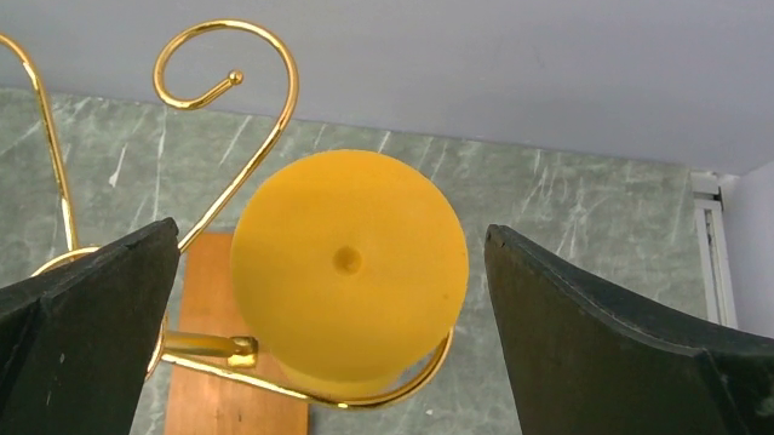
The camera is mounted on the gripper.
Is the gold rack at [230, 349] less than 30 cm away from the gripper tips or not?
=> yes
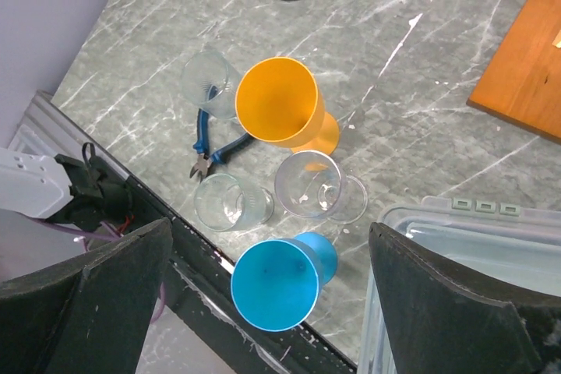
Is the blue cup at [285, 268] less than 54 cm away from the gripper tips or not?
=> yes
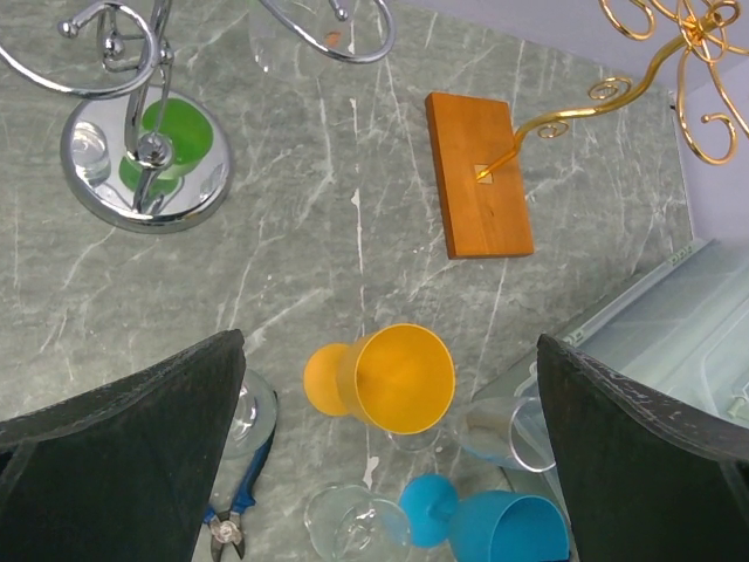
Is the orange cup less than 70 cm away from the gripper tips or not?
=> yes
